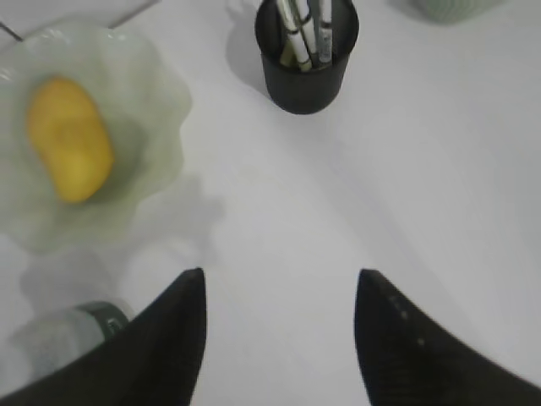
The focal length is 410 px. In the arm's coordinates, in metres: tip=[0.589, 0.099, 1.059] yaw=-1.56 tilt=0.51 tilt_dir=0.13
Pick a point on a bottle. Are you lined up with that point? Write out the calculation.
Bottle: pixel (59, 337)
Going straight down, the gripper lands at: (293, 265)
Gap right in the image ≈ -0.157 m
Gap up in the image ≈ -0.045 m
Image right, in the arm's axes = (cos(yaw), sin(yaw)) = (cos(-1.56), sin(-1.56)) = (0.011, -1.000)
Image up, in the arm's axes = (-sin(yaw), cos(yaw)) = (1.000, 0.011)
Move = gap right · image right + gap up · image up = -0.157 · (0.011, -1.000) + (-0.045) · (1.000, 0.011) = (-0.047, 0.157) m
Target = tip + move = (0.589, 0.099) + (-0.047, 0.157) = (0.542, 0.256) m
Length of the move = √((-0.047)² + 0.157²) = 0.164 m
Lined up (within 0.02 m)? 0.164 ≥ 0.02, so no
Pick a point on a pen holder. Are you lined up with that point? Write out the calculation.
Pen holder: pixel (299, 92)
Going straight down, the gripper lands at: (293, 265)
Gap right in the image ≈ 0.006 m
Gap up in the image ≈ 0.151 m
Image right, in the arm's axes = (cos(yaw), sin(yaw)) = (cos(-1.56), sin(-1.56)) = (0.011, -1.000)
Image up, in the arm's axes = (-sin(yaw), cos(yaw)) = (1.000, 0.011)
Move = gap right · image right + gap up · image up = 0.006 · (0.011, -1.000) + 0.151 · (1.000, 0.011) = (0.151, -0.004) m
Target = tip + move = (0.589, 0.099) + (0.151, -0.004) = (0.740, 0.095) m
Length of the move = √(0.151² + (-0.004)²) = 0.151 m
Lined up (within 0.02 m)? 0.151 ≥ 0.02, so no
